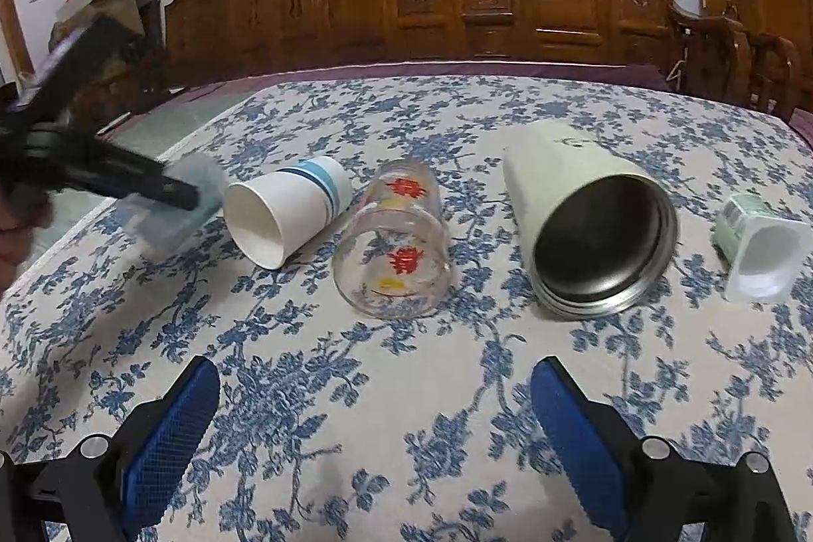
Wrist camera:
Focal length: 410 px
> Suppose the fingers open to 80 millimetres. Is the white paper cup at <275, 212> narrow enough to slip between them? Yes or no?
yes
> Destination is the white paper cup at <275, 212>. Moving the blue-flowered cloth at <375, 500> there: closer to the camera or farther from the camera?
farther
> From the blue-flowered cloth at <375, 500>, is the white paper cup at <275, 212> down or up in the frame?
up
